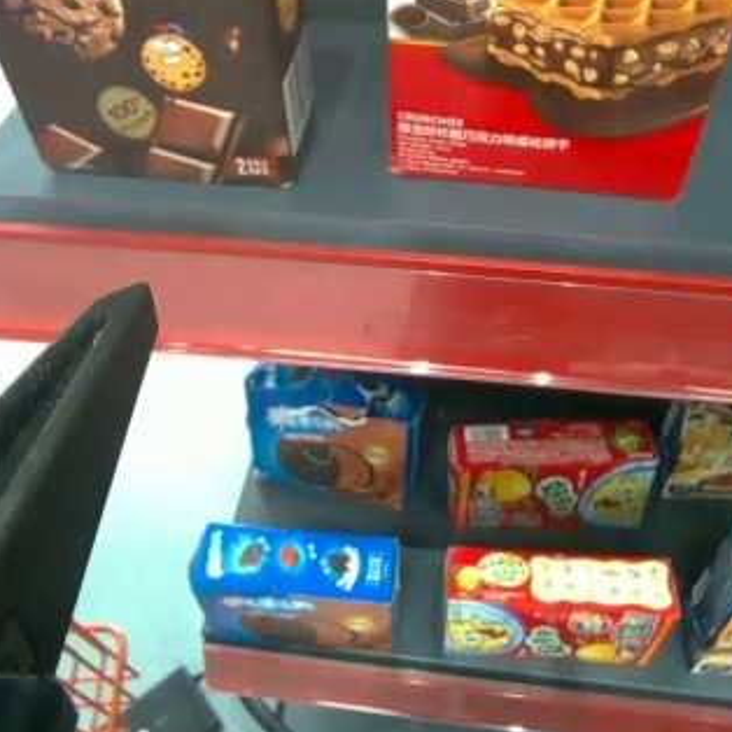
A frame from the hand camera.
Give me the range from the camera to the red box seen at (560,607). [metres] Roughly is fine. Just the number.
0.48

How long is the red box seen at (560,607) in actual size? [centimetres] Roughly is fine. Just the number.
14

